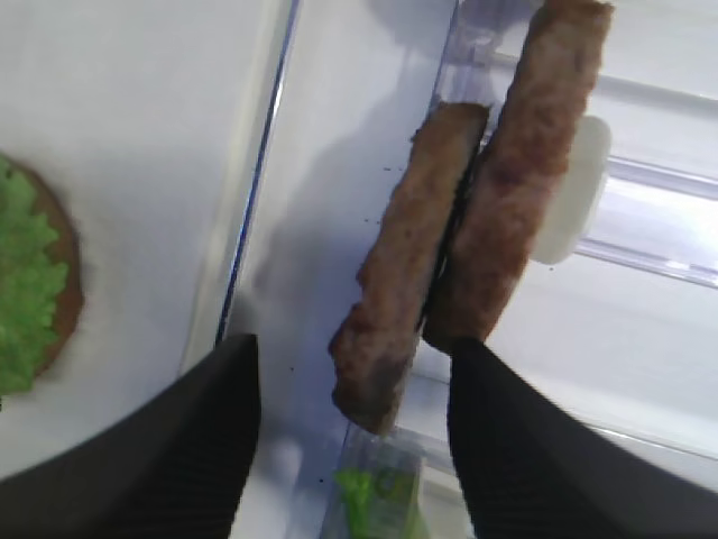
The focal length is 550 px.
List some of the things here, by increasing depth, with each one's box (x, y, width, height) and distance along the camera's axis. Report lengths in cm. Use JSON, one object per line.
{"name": "brown burger patty", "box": [423, 0, 190, 353], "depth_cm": 10.2}
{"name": "brown burger patty", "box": [330, 103, 158, 330], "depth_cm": 10.8}
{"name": "white oval object", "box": [531, 117, 80, 148], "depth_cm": 13.4}
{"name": "clear plastic container", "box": [434, 0, 284, 287], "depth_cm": 18.6}
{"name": "green lettuce", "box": [0, 156, 68, 239], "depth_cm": 20.1}
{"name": "brown burger patty", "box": [21, 167, 63, 207], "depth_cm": 21.0}
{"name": "white plastic tray", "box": [0, 0, 288, 478], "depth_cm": 21.0}

